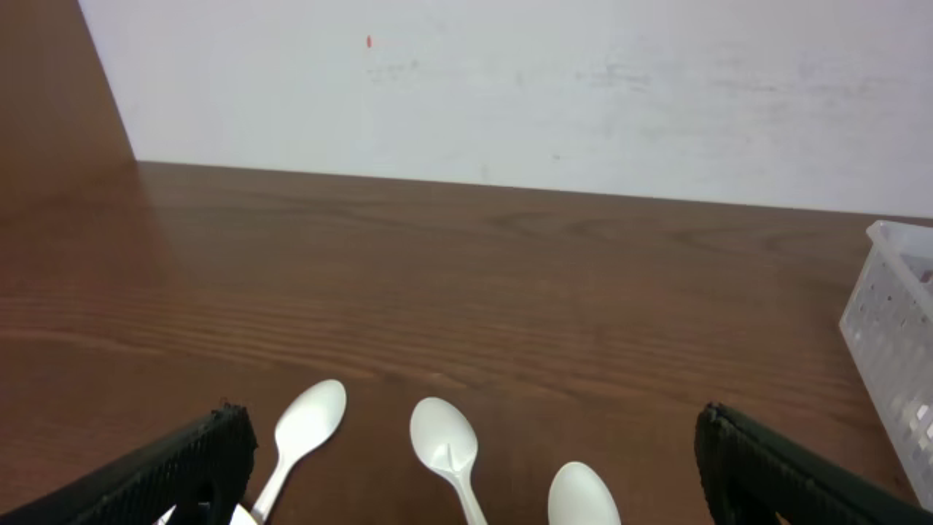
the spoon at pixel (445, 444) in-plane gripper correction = Left: 1.4 cm / down: 14.4 cm
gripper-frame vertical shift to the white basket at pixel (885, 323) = Down: 10.3 cm
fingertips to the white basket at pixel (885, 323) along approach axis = 19.7 cm
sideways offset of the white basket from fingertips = Right: 28.2 cm
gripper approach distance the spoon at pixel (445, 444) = 13.1 cm
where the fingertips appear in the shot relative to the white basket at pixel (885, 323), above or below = Below
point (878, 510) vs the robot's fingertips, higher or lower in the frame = Lower
